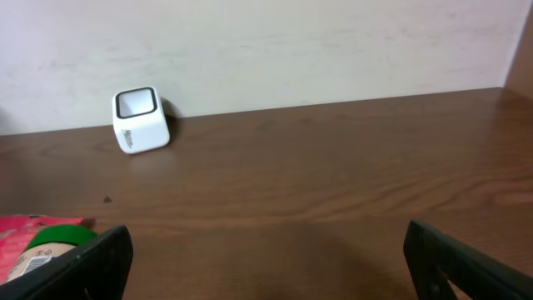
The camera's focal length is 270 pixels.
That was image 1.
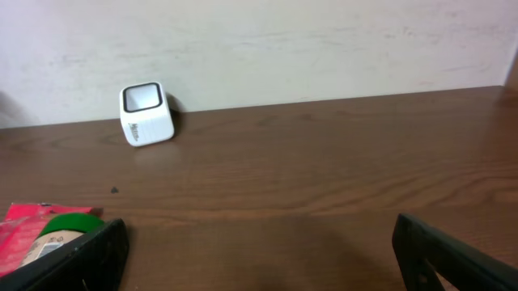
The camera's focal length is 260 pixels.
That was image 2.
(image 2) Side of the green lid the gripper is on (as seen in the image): right
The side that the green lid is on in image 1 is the left.
